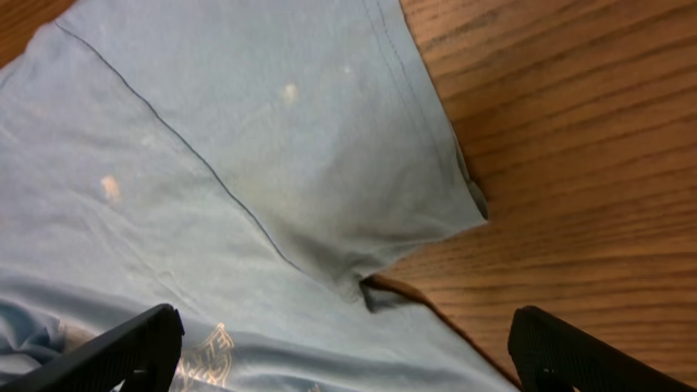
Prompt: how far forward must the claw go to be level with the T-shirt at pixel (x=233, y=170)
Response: 11.9 cm

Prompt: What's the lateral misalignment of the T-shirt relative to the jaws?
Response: left: 6.5 cm

